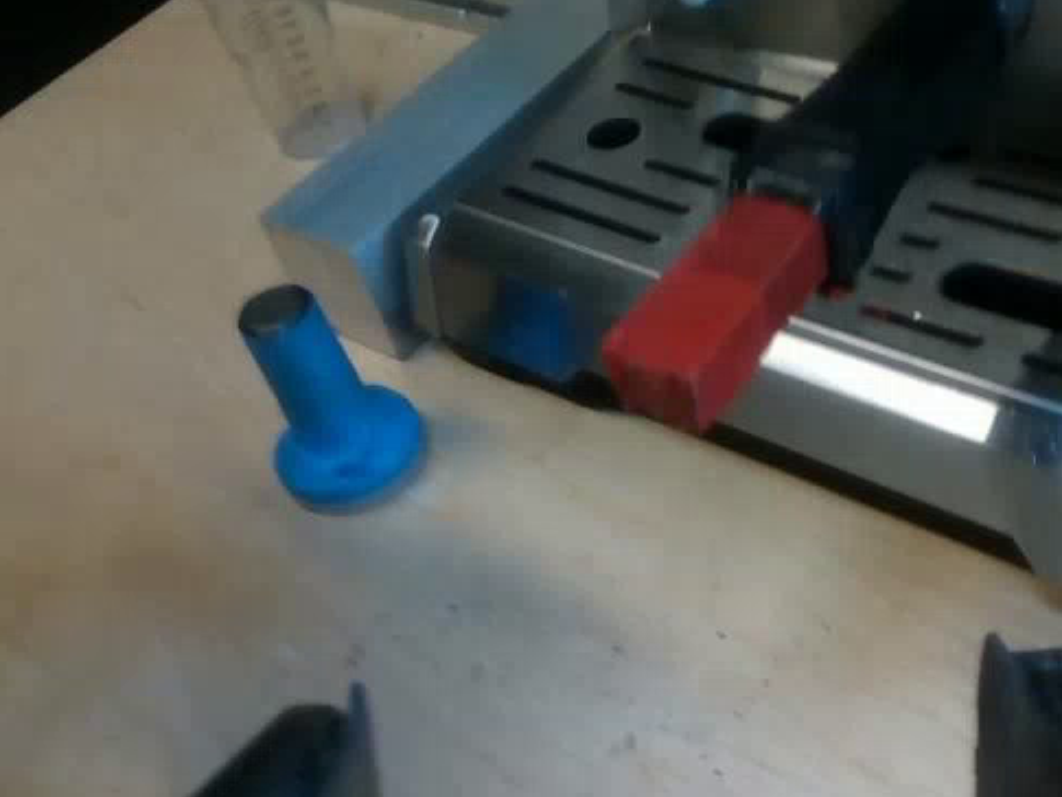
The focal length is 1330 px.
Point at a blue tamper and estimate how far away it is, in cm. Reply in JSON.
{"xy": [353, 441], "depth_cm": 42.7}
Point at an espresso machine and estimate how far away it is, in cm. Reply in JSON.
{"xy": [1054, 333], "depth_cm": 34.8}
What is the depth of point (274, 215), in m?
0.47
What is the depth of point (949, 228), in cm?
38.7
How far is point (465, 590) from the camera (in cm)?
40.2
